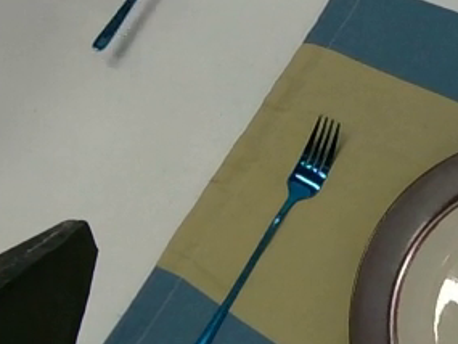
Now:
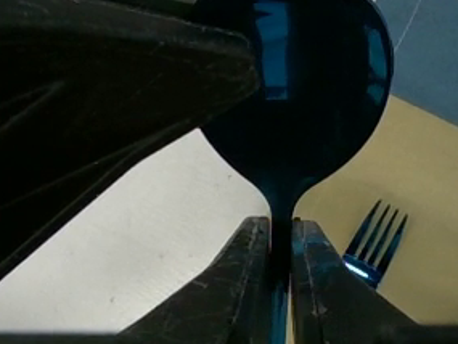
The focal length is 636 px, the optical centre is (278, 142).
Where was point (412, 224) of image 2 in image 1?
[347, 140]
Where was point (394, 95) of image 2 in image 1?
[341, 54]
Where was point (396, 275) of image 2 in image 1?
[333, 177]
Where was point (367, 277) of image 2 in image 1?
[311, 178]
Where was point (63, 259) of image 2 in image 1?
[93, 175]
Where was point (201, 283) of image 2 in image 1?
on the gripper
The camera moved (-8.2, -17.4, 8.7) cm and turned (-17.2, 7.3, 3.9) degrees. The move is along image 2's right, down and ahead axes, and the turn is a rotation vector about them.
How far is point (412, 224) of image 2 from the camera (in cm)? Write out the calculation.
Match in image 1: (347, 140)
Lens distortion: small
Corrected for the turn = (347, 140) rotated by (17.2, -7.3, -3.9) degrees = (259, -59)
Parallax in y = -59 - 224 = -283 px
Pixels from centre = -59 - 142 = -201 px
Depth = (focal length * move down - pixels from centre * move ahead) / parallax = (636 * (-17.4) - (-201) * 8.7) / (-283) = (-11066.4 - (-1748.7)) / (-283) = -9317.7 / (-283) = 32.9 cm
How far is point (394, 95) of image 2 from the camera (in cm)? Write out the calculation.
Match in image 1: (341, 54)
Lens distortion: small
Corrected for the turn = (341, 54) rotated by (17.2, -7.3, -3.9) degrees = (248, -157)
Parallax in y = -157 - 95 = -252 px
Pixels from centre = -157 - 142 = -299 px
Depth = (focal length * move down - pixels from centre * move ahead) / parallax = (636 * (-17.4) - (-299) * 8.7) / (-252) = (-11066.4 - (-2601.3)) / (-252) = -8465.1 / (-252) = 33.6 cm
